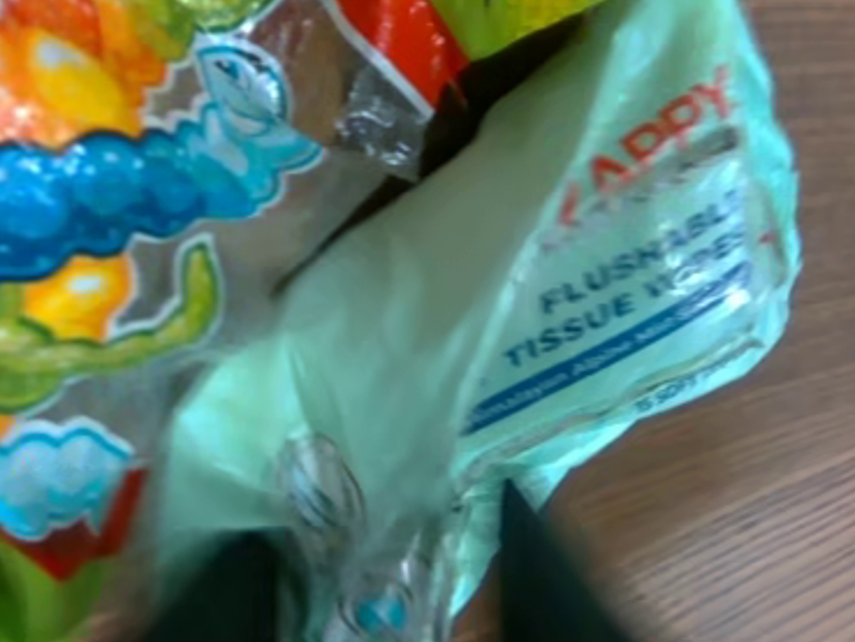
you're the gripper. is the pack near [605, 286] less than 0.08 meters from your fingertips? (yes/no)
yes
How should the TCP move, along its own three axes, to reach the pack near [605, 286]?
right by 0.025 meters, up by 0.028 meters, forward by 0.007 meters
